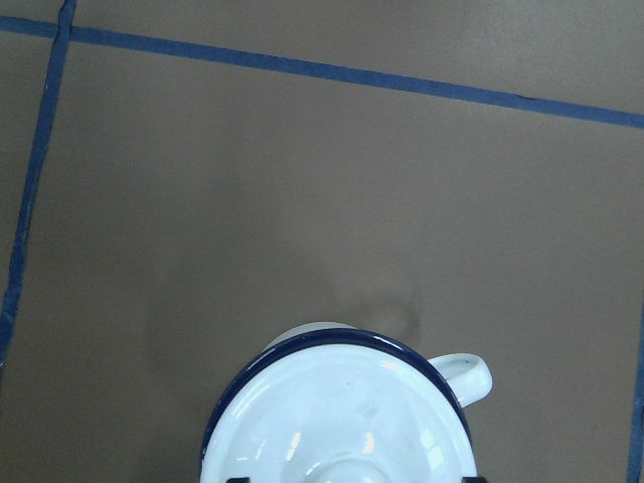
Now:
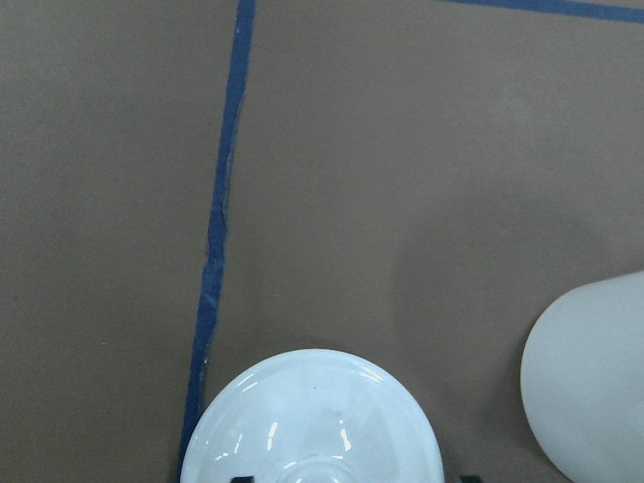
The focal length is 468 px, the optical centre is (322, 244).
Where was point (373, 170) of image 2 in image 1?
[150, 218]
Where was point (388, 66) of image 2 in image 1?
[175, 126]
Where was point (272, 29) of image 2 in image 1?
[77, 86]
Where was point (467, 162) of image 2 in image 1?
[231, 215]
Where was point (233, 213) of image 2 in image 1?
[31, 249]
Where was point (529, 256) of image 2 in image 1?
[270, 297]
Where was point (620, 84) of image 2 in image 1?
[379, 150]
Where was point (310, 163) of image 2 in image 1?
[98, 209]
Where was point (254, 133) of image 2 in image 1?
[53, 181]
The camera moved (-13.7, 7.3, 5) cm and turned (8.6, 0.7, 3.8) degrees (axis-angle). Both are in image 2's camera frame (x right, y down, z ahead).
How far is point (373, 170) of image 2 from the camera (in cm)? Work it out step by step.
Match in image 1: (150, 218)
Lens distortion: small
With the camera's turn undone = (150, 218) rotated by (-8.6, -0.7, -3.8) degrees = (144, 300)
Disparity in x = 144 − 373 = -229 px
Pixels from centre = 144 − 322 = -178 px
Depth = (focal length × move right − pixels from centre × move ahead) / disparity = (468 × (-13.7) − (-178) × 5) / (-229) = (-6411.6 − (-890)) / (-229) = -5521.6 / (-229) = 24.1 cm
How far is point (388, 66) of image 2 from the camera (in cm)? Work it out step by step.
Match in image 1: (175, 126)
Lens distortion: small
With the camera's turn undone = (175, 126) rotated by (-8.6, -0.7, -3.8) degrees = (167, 208)
Disparity in x = 167 − 388 = -221 px
Pixels from centre = 167 − 322 = -155 px
Depth = (focal length × move right − pixels from centre × move ahead) / disparity = (468 × (-13.7) − (-155) × 5) / (-221) = (-6411.6 − (-775)) / (-221) = -5636.6 / (-221) = 25.5 cm
